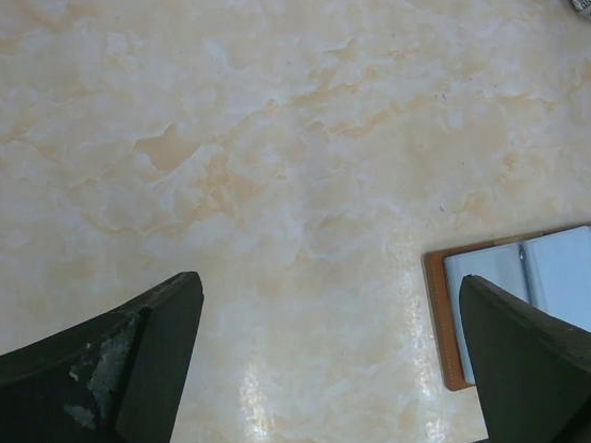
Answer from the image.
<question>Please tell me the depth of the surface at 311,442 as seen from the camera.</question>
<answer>Roughly 31.7 cm.</answer>
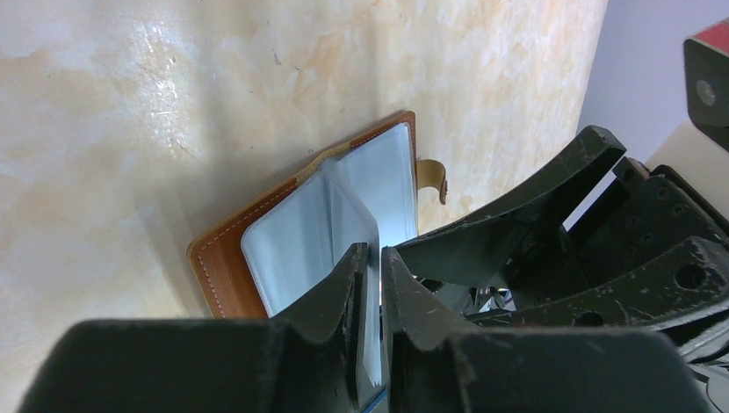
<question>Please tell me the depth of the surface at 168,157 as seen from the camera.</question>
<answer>Roughly 13.7 cm.</answer>
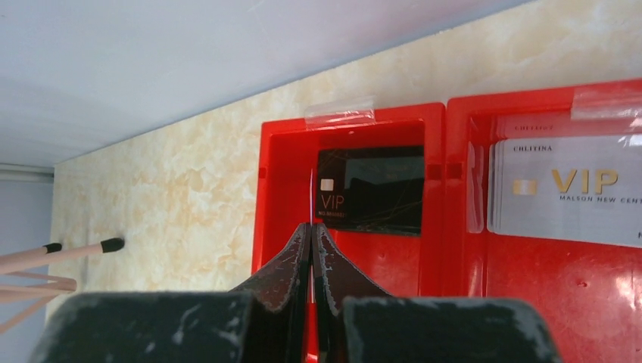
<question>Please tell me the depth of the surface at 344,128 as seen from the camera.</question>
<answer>Roughly 18.7 cm.</answer>
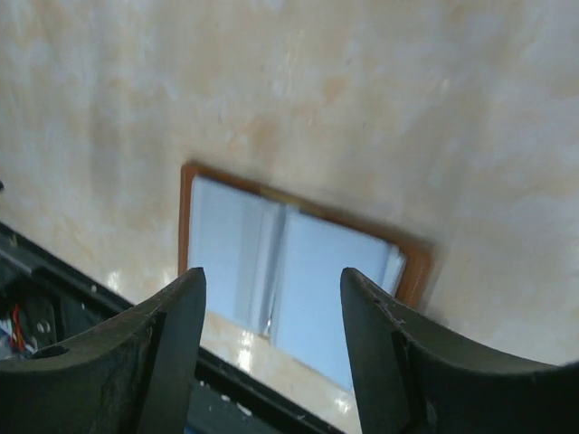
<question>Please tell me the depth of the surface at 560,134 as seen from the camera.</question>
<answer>Roughly 15.5 cm.</answer>
